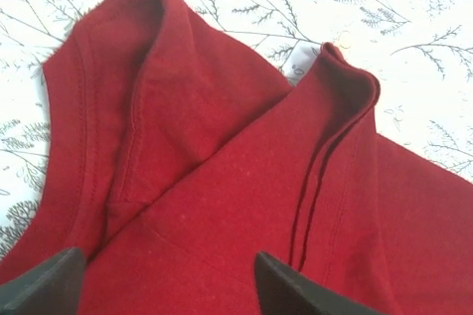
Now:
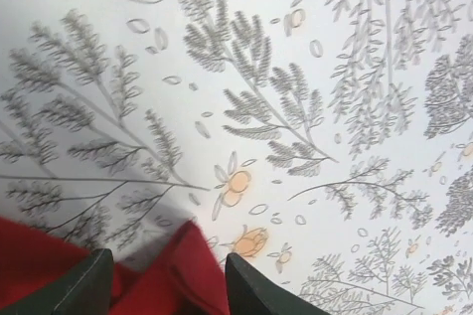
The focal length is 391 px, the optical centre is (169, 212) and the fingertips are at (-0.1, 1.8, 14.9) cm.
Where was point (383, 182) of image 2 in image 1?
[464, 45]
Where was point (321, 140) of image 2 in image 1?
[398, 6]
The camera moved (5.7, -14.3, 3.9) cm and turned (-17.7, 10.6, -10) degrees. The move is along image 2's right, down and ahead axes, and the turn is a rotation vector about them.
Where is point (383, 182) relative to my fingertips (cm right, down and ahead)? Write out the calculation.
Match in image 1: (464, 45)
Lens distortion: small
Corrected for the turn = (464, 45) rotated by (17.7, -10.6, 10) degrees = (436, -34)
Shift in y = -34 - 182 = -216 px
Pixels from centre = -34 - 212 = -246 px
Depth = (focal length * move down - pixels from centre * move ahead) / shift = (391 * (-14.3) - (-246) * 3.9) / (-216) = (-5591.3 - (-959.4)) / (-216) = -4631.9 / (-216) = 21.4 cm
Right of the camera = (x - centre x) * depth / focal length = (383 - 169) * 21.4 / 391 = 11.7 cm
Down from the camera = (y - centre y) * depth / focal length = (182 - 212) * 21.4 / 391 = -1.6 cm
Offset = (right, down, depth) - fingertips = (11.7, -1.6, 21.4) - (-0.1, 1.8, 14.9) = (11.8, -3.4, 6.5) cm
Between the fingers? no
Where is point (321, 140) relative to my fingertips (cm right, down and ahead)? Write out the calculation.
Match in image 1: (398, 6)
Lens distortion: small
Corrected for the turn = (398, 6) rotated by (17.7, -10.6, 10) degrees = (392, -102)
Shift in y = -102 - 140 = -242 px
Pixels from centre = -102 - 212 = -314 px
Depth = (focal length * move down - pixels from centre * move ahead) / shift = (391 * (-14.3) - (-314) * 3.9) / (-242) = (-5591.3 - (-1224.6)) / (-242) = -4366.7 / (-242) = 18.0 cm
Right of the camera = (x - centre x) * depth / focal length = (321 - 169) * 18.0 / 391 = 7.0 cm
Down from the camera = (y - centre y) * depth / focal length = (140 - 212) * 18.0 / 391 = -3.3 cm
Offset = (right, down, depth) - fingertips = (7.0, -3.3, 18.0) - (-0.1, 1.8, 14.9) = (7.1, -5.1, 3.1) cm
Between the fingers? no
